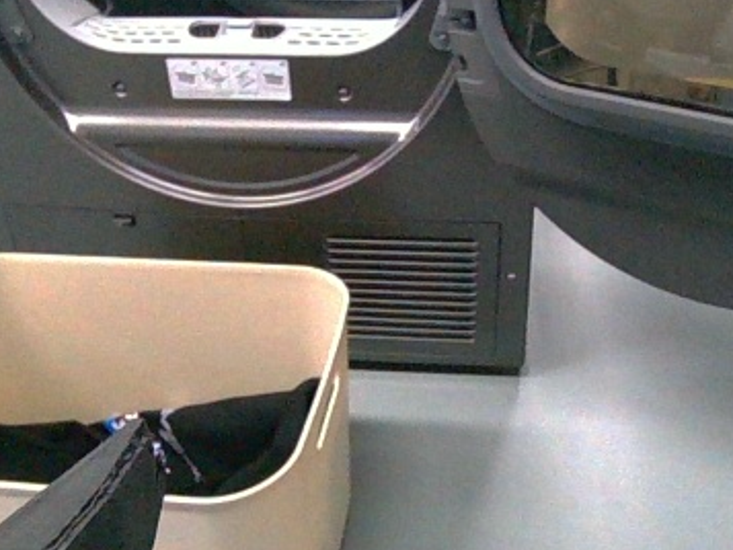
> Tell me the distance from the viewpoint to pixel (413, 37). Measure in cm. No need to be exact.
72 cm
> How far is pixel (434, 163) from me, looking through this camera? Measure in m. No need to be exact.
0.77 m
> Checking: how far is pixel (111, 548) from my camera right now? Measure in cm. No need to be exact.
9 cm
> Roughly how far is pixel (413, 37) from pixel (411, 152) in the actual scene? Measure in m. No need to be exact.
0.11 m
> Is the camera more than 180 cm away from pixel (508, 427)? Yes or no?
No
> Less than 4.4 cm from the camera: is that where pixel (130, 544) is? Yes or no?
No
